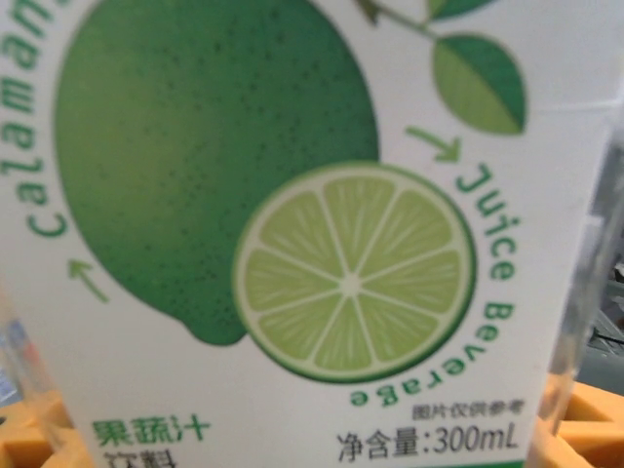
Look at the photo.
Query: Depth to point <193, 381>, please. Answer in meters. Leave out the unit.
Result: 0.046
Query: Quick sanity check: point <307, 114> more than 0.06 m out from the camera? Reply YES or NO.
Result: NO.
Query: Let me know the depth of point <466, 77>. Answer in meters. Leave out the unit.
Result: 0.036
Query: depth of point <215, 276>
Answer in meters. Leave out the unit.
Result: 0.042
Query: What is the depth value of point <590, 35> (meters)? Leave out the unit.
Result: 0.035
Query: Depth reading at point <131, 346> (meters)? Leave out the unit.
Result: 0.044
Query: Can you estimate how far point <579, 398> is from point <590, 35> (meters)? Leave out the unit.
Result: 0.060
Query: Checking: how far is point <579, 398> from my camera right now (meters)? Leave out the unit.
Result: 0.065
